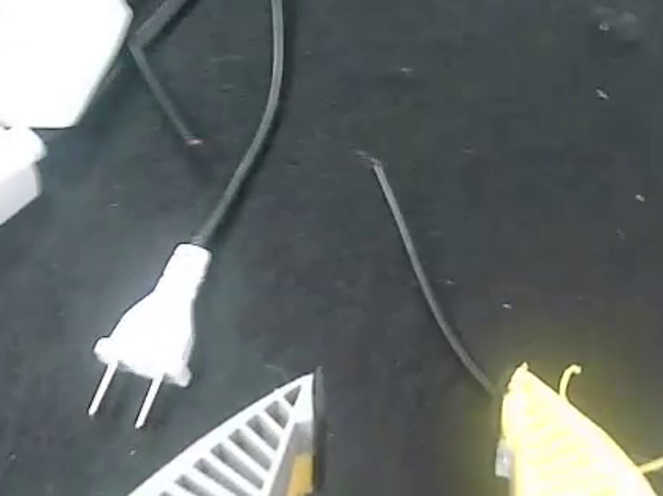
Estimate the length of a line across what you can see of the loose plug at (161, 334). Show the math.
Real size ≈ 2.1 cm
Endpoints: (115, 327), (195, 340)
Size in pixels = √((195 - 115)² + (340 - 327)²) = 81 px
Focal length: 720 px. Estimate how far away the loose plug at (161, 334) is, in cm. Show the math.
Distance = focal length · real size / size in pixels = 720 · 2.1 / 81 = 18.7 cm
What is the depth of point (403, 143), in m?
0.25
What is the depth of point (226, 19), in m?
0.27
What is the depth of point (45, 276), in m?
0.21
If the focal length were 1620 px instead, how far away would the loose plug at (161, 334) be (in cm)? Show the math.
Distance = focal length · real size / size in pixels = 1620 · 2.1 / 81 = 42.0 cm
